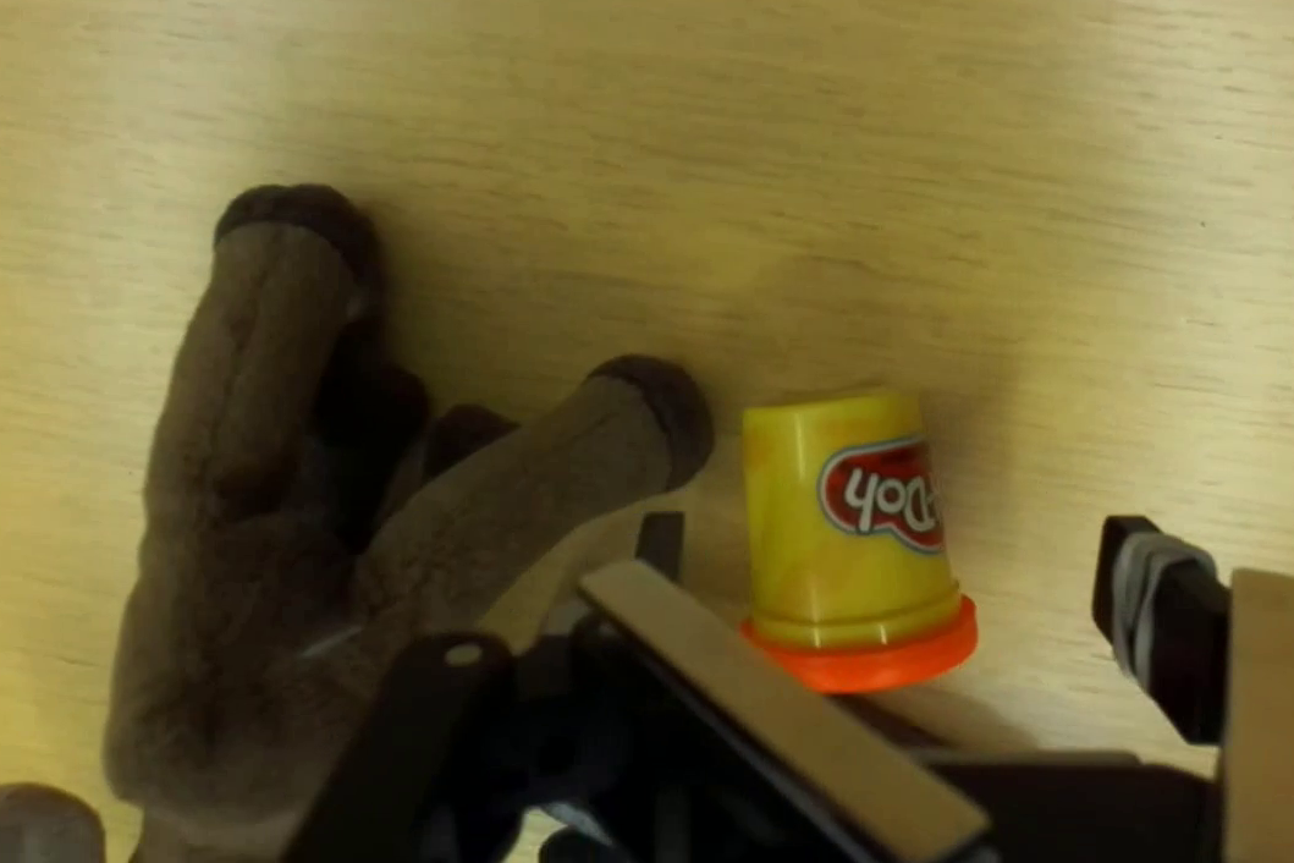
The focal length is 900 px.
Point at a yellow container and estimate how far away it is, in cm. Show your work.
Position in the image: (863, 614)
Edge pixels: (831, 400), (868, 689)
Apparent size = √((868 − 831)² + (689 − 400)²) = 291 px
True size ≈ 5.8 cm
Depth = focal length × true size / apparent size = 900 × 5.8 / 291 = 17.9 cm
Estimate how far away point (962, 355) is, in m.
0.206
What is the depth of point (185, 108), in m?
0.212
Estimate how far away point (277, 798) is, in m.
0.151
